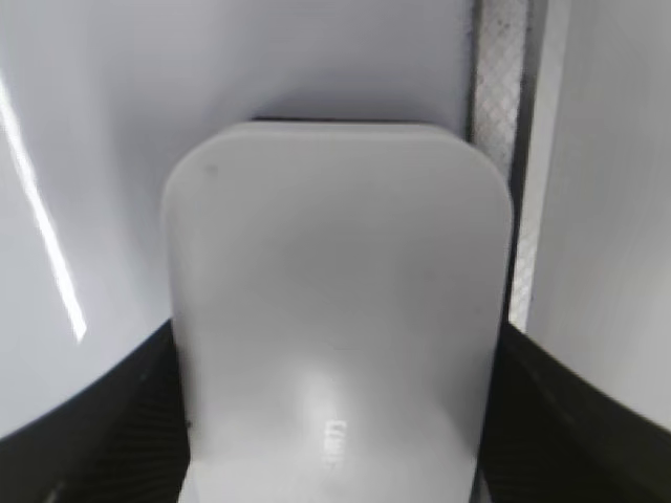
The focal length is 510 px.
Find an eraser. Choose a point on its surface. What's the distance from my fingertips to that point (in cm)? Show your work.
Where the fingertips would meet: pixel (332, 340), depth: about 12.1 cm
Eraser: pixel (338, 313), depth: about 9.3 cm
Ahead = object depth - fingertip depth = 9.3 - 12.1 = -2.8 cm
Right of the fingertips: about 0.1 cm
Down from the fingertips: about -1.1 cm
Total distance = sqrt(ahead^2 + right^2 + down^2) = sqrt((-2.8)^2 + 0.1^2 + (-1.1)^2) = 3.0 cm
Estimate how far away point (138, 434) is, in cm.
8.1
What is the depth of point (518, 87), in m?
0.116
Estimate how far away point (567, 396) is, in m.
0.080
